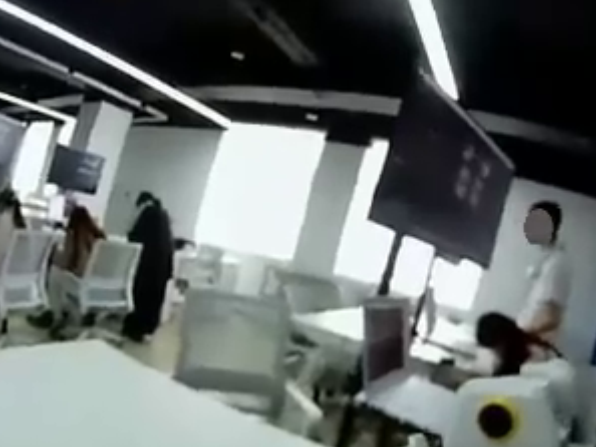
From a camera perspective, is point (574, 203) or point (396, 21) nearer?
point (396, 21)

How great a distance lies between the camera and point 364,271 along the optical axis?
495.5 cm

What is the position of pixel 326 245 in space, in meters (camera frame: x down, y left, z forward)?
(0.273, -0.346, 5.229)

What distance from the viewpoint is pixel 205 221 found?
19.378 feet

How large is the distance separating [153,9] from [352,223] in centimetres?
336.1

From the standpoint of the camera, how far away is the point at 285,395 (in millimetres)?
1598

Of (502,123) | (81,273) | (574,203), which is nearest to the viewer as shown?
(81,273)

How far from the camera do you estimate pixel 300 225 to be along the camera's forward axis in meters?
5.399

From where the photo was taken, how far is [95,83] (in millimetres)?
5171

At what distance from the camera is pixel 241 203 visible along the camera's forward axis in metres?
5.759

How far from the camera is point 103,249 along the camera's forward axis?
9.261 ft

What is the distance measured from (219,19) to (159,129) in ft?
11.224

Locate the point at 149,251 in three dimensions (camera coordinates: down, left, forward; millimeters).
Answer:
(196, 1263, 3427)

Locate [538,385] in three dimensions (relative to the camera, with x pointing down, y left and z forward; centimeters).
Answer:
(9.6, -13.9, 20.8)

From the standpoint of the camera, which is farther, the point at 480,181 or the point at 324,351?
the point at 324,351

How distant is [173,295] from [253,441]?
3870mm

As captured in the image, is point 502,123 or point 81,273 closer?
point 81,273

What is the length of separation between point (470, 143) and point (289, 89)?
3.897 metres

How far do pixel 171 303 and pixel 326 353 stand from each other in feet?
8.631

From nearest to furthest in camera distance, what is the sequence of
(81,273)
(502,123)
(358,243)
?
(81,273) → (502,123) → (358,243)

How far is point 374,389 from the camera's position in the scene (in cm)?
96.3

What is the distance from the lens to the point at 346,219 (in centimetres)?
519.6

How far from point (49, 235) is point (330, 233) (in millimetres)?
3435
